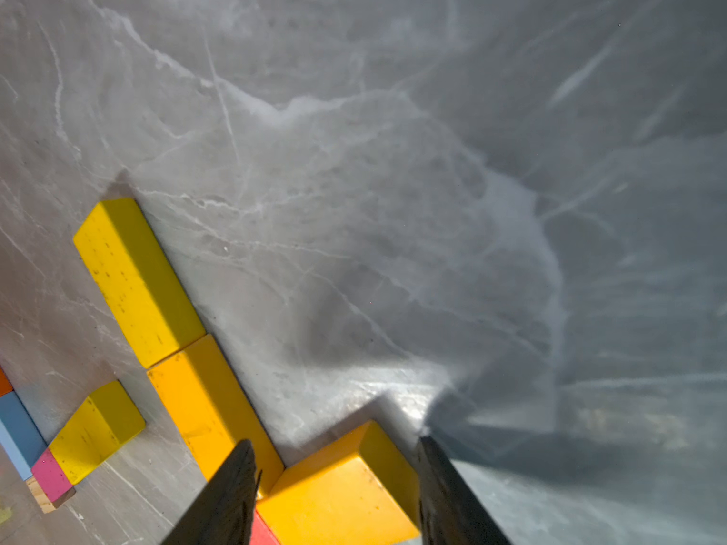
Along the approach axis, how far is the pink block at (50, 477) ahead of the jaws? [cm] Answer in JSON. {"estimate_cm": 7.5}
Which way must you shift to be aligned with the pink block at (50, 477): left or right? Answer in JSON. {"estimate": "left"}
